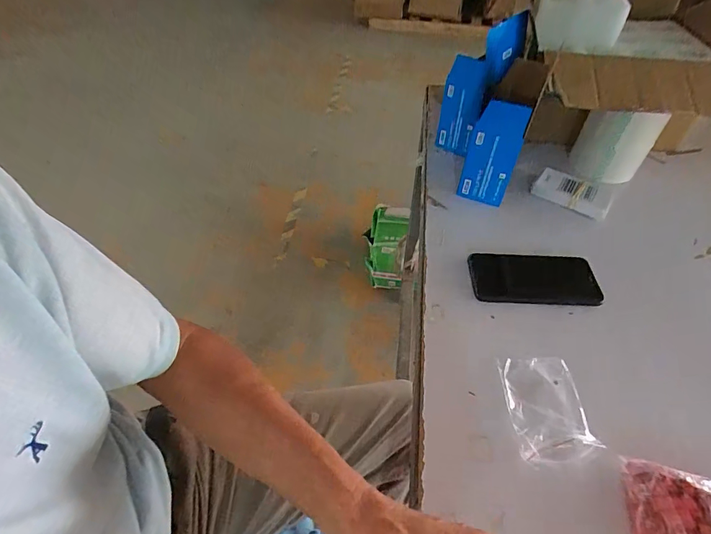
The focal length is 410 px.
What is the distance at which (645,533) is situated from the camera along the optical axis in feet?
1.110

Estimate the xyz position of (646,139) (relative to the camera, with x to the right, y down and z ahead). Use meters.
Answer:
(0.481, -0.211, 0.679)

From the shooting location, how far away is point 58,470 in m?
0.274

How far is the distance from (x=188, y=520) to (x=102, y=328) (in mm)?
258

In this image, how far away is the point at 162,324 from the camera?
1.155 ft

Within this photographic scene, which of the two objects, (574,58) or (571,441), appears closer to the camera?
(571,441)

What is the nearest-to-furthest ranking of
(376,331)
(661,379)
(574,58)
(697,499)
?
(697,499), (661,379), (574,58), (376,331)

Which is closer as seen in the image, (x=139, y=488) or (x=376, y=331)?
(x=139, y=488)

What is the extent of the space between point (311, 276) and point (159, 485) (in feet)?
4.551

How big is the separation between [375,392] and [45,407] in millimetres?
462

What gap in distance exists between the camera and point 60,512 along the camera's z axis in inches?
10.80

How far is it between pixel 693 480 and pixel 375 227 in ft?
4.306

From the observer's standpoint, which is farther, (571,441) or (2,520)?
(571,441)

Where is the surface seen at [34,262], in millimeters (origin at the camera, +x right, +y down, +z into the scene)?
(-188, -2, 240)

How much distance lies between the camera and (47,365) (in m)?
0.254

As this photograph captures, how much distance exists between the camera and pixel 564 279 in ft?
1.731

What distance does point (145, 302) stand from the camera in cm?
34.5

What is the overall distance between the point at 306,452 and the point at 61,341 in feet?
0.573

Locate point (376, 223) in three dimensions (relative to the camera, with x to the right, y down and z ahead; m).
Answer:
(0.083, -0.168, 1.595)

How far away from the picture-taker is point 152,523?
35.9 centimetres

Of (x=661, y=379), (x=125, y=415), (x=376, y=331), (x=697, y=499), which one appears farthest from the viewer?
(x=376, y=331)

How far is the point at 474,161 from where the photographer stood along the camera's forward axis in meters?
0.625

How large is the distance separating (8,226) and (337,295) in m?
1.398
